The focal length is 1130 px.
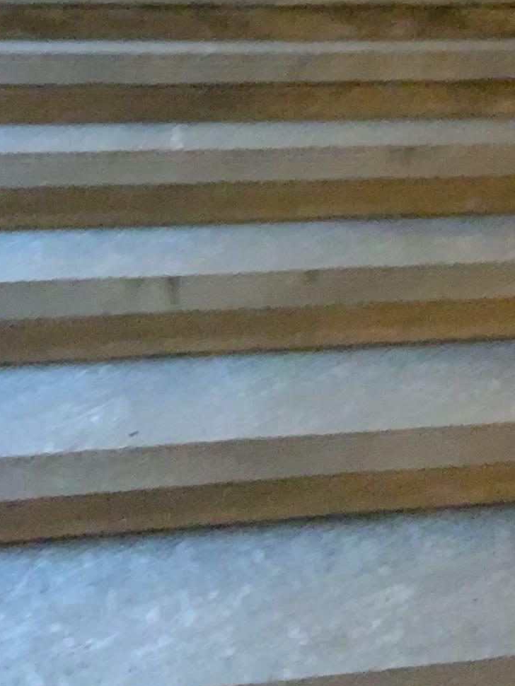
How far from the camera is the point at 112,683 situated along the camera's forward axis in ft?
4.31

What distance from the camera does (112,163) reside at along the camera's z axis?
208 cm

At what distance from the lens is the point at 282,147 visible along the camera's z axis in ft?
6.95

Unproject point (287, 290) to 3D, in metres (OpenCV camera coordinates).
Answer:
(0.05, -0.09, 1.88)

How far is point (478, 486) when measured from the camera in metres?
1.69

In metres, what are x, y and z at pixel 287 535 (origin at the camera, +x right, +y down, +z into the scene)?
(0.04, 0.27, 1.63)

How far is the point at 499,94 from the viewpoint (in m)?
2.52

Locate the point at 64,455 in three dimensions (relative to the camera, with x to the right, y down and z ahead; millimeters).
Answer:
(-260, 150, 1544)

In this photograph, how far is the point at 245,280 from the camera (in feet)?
6.14

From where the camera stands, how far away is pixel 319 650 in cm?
135

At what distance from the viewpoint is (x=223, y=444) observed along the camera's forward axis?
5.18ft

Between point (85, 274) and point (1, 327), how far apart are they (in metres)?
0.16

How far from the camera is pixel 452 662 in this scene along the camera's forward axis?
1.37 m

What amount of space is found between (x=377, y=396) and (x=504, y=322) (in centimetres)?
39
